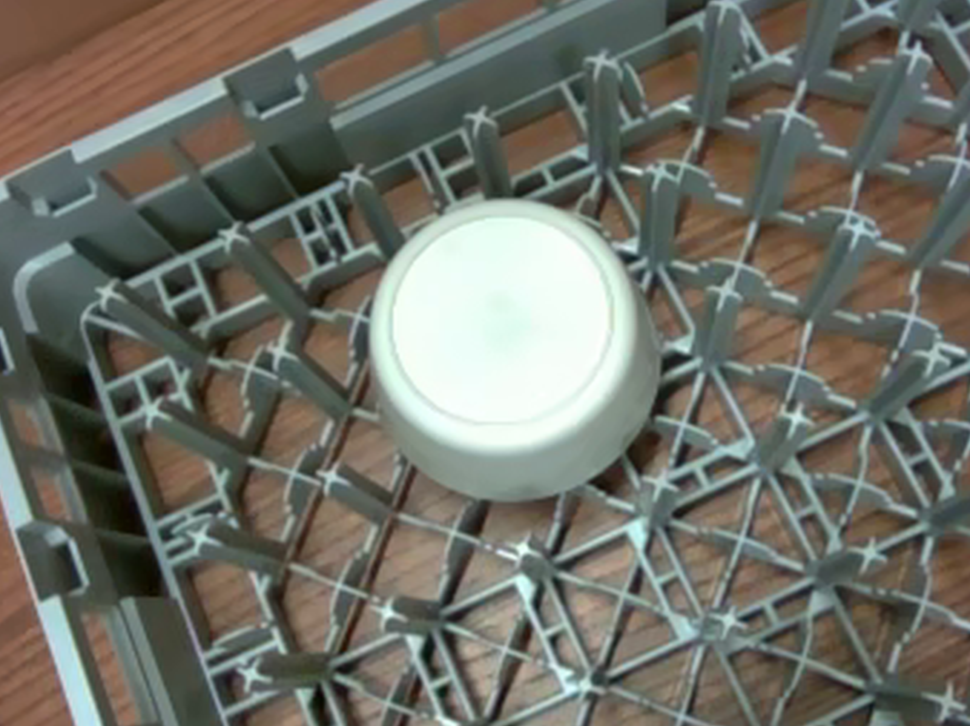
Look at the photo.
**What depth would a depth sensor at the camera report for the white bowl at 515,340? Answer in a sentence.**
It's 33.4 centimeters away.

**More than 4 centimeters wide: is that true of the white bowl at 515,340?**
yes

